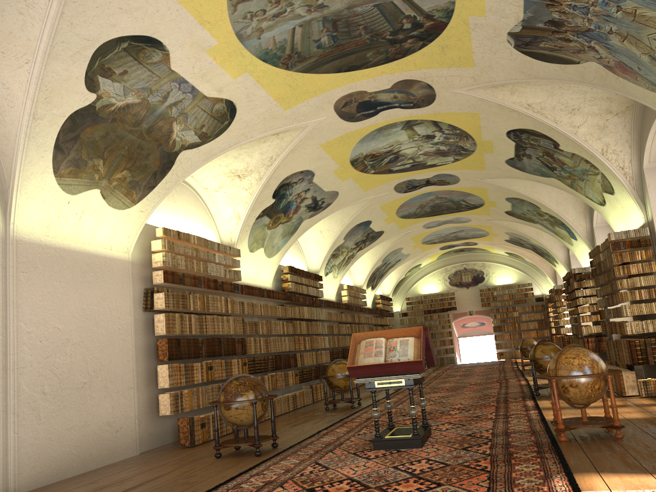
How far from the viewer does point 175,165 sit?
1234 centimetres

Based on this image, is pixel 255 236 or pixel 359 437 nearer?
pixel 359 437

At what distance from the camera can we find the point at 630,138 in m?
13.4

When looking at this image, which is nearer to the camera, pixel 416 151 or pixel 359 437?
pixel 359 437

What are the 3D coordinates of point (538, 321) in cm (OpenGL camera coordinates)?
(1369, -420, -3695)

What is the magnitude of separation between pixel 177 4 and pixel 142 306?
6.56 meters

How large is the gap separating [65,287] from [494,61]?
366 inches

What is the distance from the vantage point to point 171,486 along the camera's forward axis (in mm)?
8226

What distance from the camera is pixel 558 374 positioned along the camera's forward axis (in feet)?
29.0

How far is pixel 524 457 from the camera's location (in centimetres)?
777

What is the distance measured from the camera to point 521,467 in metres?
7.20

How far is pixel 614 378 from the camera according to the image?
45.1 ft

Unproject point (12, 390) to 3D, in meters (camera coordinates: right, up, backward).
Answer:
(-4.94, -2.09, -8.90)

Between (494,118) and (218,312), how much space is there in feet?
28.4

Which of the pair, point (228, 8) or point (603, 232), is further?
point (603, 232)

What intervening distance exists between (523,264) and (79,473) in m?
33.6

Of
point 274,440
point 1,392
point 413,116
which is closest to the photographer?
point 1,392

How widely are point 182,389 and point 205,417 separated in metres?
1.53

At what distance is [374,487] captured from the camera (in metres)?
6.93

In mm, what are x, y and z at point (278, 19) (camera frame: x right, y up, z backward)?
(-848, 4115, -9828)

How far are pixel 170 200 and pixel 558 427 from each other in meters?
10.2

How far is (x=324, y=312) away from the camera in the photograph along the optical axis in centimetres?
2328

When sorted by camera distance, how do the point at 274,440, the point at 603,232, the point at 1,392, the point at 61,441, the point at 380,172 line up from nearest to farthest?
the point at 1,392 < the point at 61,441 < the point at 274,440 < the point at 380,172 < the point at 603,232
